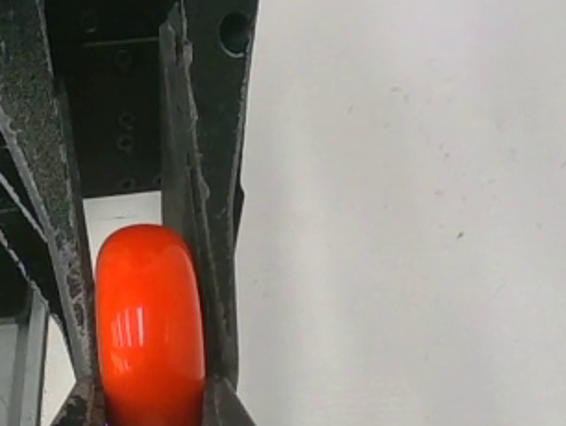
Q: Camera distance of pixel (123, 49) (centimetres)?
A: Approximately 18.7 centimetres.
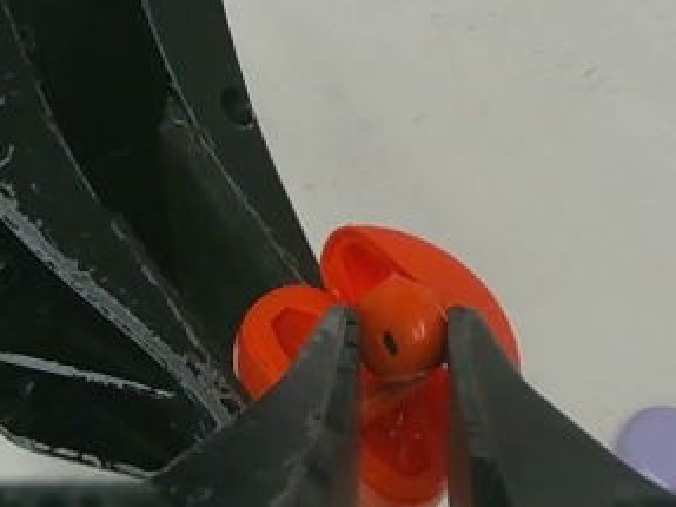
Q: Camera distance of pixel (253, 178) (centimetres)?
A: Approximately 19.4 centimetres.
